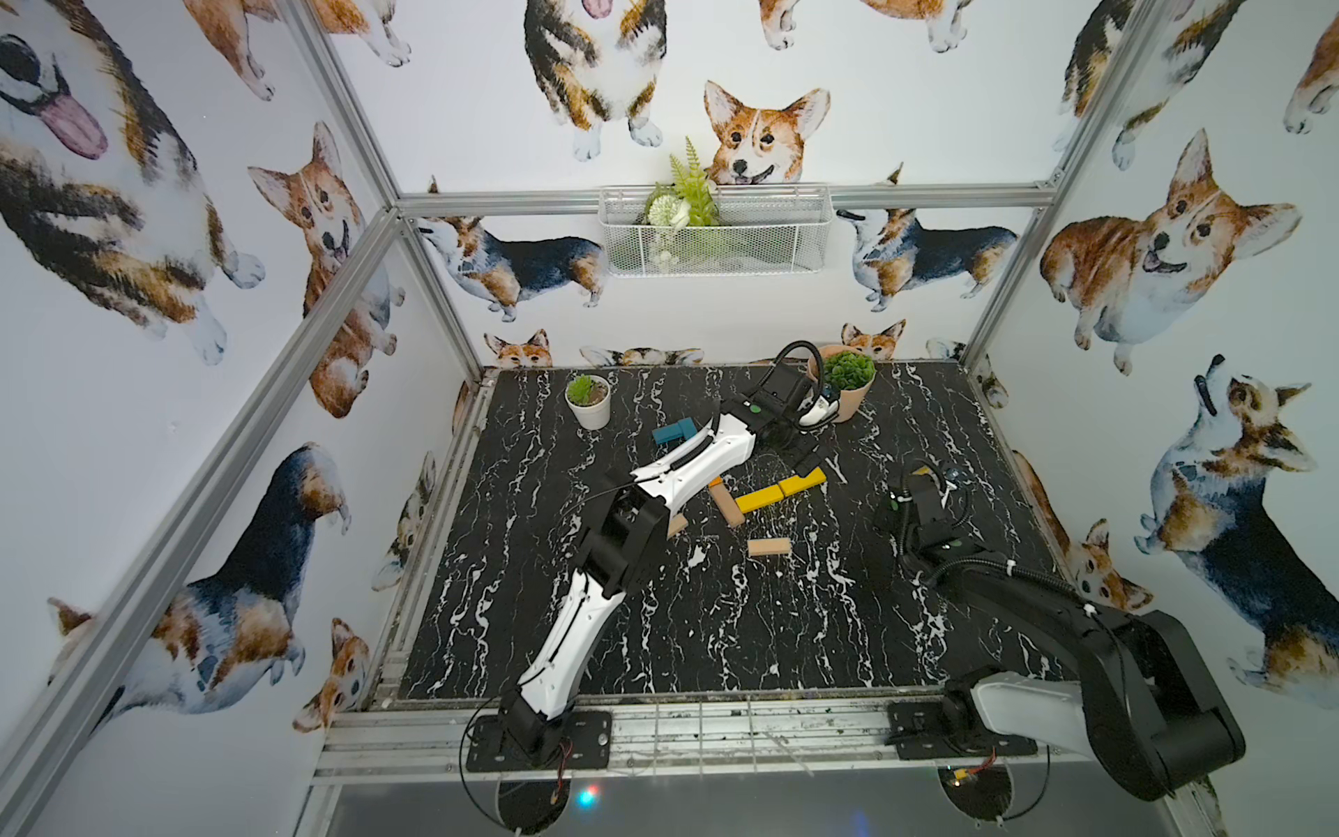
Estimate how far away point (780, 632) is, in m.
0.853
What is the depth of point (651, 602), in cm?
88.3
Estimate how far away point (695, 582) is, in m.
0.909
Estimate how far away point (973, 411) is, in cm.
115.7
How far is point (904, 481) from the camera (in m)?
0.699
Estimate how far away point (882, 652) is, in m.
0.834
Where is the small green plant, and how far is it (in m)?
(580, 387), 1.053 m
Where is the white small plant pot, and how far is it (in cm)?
(589, 398), 106.7 cm
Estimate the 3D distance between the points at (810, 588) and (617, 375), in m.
0.642
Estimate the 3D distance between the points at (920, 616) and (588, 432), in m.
0.724
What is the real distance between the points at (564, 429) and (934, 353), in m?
0.900
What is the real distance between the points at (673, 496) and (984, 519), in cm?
69.6
